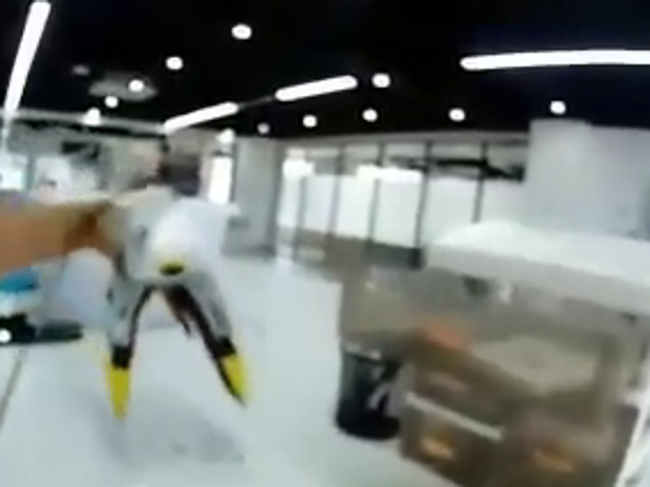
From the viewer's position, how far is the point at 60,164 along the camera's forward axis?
17.548ft

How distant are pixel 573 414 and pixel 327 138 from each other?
531.3cm

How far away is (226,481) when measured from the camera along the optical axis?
38.4 centimetres

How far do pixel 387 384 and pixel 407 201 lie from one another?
4.998 meters

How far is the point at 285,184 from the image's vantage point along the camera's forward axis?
545.1cm

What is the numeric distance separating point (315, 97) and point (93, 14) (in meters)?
2.633

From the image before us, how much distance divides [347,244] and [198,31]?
2799 millimetres

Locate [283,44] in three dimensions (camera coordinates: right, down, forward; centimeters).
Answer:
(-41.4, -192.9, 443.2)

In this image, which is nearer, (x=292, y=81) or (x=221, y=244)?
(x=221, y=244)

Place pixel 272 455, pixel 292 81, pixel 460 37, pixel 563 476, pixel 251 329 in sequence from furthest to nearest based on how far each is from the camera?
pixel 292 81
pixel 460 37
pixel 251 329
pixel 272 455
pixel 563 476

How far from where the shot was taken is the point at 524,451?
1.154ft

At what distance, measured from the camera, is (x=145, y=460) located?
1.305ft

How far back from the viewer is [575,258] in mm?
357

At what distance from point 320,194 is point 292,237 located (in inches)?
22.72

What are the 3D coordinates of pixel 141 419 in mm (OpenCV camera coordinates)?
(-206, 188, 485)

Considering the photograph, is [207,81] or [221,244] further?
[207,81]

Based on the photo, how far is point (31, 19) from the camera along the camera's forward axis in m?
3.696

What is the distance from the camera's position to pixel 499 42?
143.28 inches

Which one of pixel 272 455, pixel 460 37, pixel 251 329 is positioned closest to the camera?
pixel 272 455

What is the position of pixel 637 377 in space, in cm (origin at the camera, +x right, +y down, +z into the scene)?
(22.5, 9.2, 28.9)

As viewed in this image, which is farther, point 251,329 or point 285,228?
point 285,228

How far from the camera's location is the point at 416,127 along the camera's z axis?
5354mm

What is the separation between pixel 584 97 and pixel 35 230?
5.248 metres
